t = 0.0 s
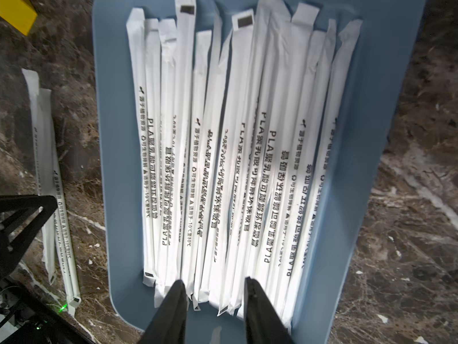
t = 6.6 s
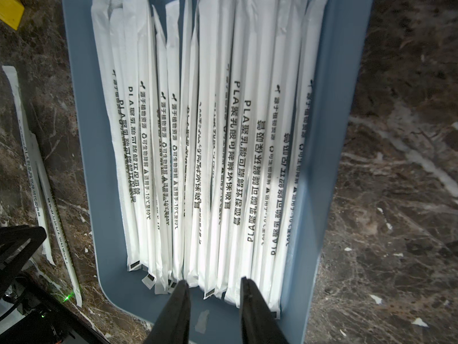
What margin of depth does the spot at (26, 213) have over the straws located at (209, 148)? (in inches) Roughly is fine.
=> 5 inches.
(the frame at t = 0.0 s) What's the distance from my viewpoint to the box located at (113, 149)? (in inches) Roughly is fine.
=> 6 inches.
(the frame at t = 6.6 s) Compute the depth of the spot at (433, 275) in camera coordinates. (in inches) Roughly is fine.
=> 5 inches.
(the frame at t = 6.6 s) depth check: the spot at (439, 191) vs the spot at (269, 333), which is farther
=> The spot at (439, 191).
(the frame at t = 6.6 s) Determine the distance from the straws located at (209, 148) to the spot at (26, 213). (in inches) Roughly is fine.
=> 13 inches.
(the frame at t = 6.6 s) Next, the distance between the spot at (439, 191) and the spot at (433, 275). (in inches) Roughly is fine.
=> 2 inches.
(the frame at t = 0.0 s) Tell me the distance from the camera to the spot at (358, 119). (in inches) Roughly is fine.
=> 5 inches.
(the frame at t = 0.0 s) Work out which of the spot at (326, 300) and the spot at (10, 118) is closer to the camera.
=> The spot at (326, 300).
